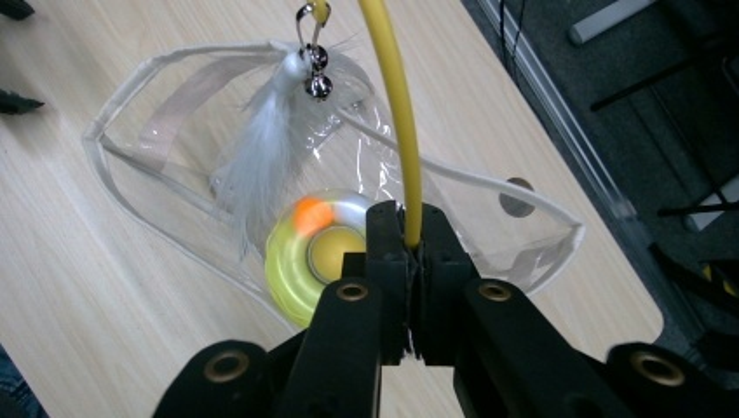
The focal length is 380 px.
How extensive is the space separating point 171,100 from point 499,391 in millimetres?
331

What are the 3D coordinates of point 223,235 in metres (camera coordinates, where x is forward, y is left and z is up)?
(0.385, 0.147, -0.028)

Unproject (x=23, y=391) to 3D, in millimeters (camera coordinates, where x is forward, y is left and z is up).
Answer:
(343, 313, -166)

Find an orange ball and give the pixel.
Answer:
[311,215]

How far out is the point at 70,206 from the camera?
36.0cm

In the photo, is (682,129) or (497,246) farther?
(682,129)

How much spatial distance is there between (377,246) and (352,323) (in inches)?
1.02

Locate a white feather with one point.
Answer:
(265,152)

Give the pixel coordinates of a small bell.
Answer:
(314, 72)

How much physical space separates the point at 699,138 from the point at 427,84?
1432mm

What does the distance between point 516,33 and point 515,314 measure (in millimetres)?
1406

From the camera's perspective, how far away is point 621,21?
1.31 m

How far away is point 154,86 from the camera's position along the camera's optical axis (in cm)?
39.1

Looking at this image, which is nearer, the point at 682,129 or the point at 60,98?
the point at 60,98

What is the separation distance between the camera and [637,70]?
133.3cm

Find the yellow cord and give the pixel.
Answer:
(394, 112)

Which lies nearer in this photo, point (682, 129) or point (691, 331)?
point (691, 331)

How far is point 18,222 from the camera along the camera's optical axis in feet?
1.15

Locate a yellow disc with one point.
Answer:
(305, 256)

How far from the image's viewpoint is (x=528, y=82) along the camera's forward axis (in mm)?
1243

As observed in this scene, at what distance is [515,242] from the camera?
45.2cm

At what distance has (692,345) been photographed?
1.25 m
